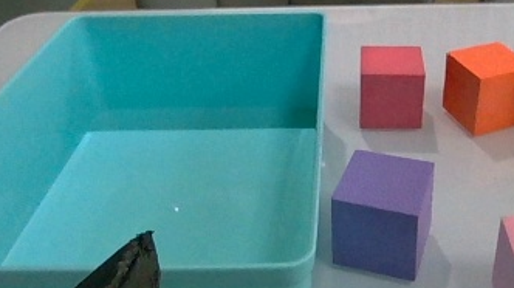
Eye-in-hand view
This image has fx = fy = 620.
Fingertips: closer than 0.58 m to the purple cube seen at (x=384, y=195)?
Answer:
yes
